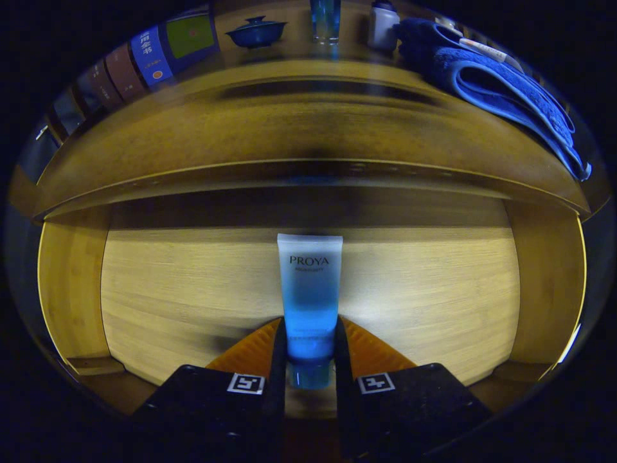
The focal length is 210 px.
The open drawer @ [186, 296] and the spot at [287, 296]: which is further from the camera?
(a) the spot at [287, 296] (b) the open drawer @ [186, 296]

(b) the open drawer @ [186, 296]

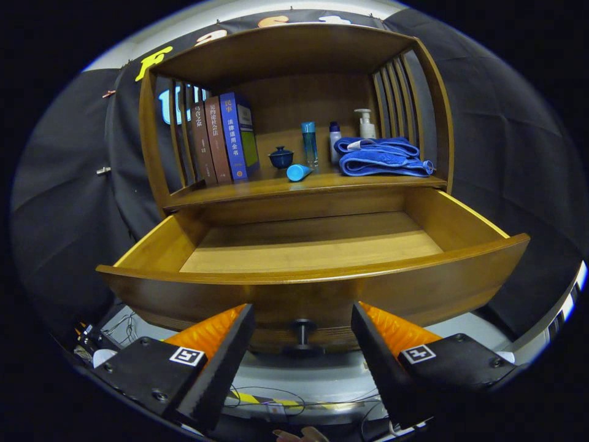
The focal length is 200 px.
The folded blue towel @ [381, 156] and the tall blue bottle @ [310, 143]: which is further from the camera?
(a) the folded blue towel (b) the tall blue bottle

(b) the tall blue bottle

